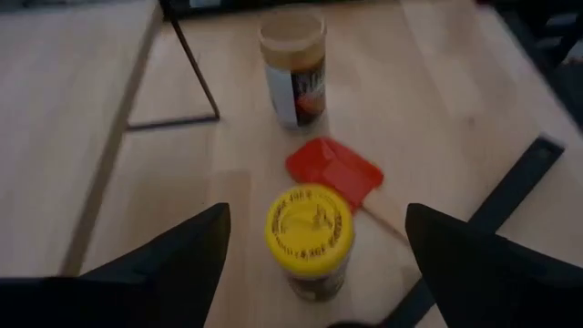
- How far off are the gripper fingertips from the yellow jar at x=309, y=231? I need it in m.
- About 0.043 m.
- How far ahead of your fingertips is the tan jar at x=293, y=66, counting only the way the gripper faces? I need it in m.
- About 0.169 m.
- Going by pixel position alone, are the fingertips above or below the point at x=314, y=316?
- Above.
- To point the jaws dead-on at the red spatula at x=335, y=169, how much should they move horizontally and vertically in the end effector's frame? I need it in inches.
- Right 1.2 in and down 1.8 in.
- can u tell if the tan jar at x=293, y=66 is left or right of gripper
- Left.
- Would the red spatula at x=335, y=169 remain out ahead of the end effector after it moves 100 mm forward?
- Yep.
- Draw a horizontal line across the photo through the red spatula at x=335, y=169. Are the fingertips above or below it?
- Below.
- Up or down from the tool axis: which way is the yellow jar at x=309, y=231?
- Down.
